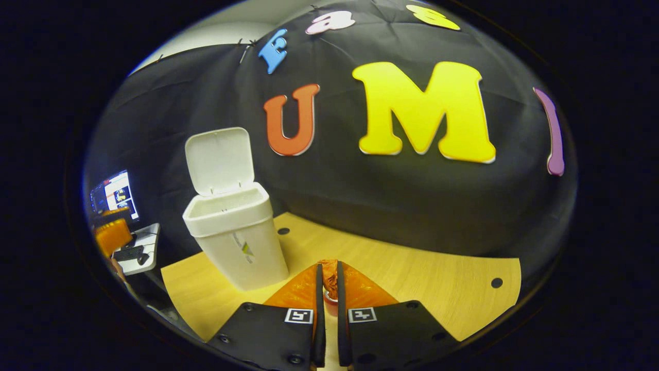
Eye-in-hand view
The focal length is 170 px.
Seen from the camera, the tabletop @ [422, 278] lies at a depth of 34.8 cm.
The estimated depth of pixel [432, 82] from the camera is 24.3 cm.
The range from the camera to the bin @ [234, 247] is 28.1 cm.
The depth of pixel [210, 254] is 25.2 cm.
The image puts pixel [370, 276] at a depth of 39.6 cm.
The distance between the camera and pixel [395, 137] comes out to 36.1 cm.
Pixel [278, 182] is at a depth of 66.9 cm.
